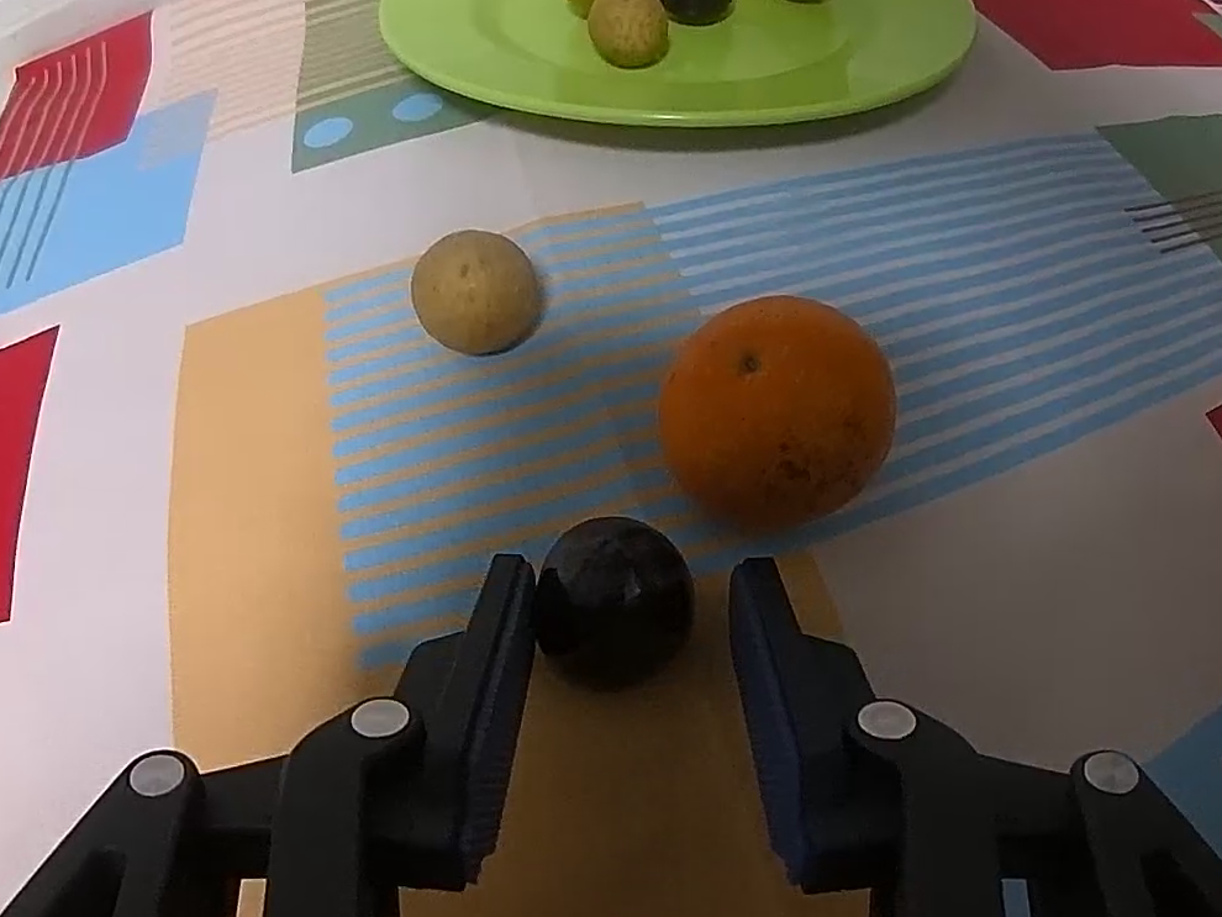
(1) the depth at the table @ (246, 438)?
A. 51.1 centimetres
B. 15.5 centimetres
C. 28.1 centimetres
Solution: B
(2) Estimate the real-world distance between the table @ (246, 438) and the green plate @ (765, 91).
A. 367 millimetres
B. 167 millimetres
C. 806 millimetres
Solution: B
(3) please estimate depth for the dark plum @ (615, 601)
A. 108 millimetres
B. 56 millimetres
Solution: A
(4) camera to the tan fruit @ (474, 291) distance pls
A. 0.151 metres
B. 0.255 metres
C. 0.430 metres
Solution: A
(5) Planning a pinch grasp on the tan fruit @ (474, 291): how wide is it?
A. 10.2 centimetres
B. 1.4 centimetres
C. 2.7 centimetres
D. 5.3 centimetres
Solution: C
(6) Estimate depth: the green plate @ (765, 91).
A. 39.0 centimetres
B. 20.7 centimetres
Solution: B
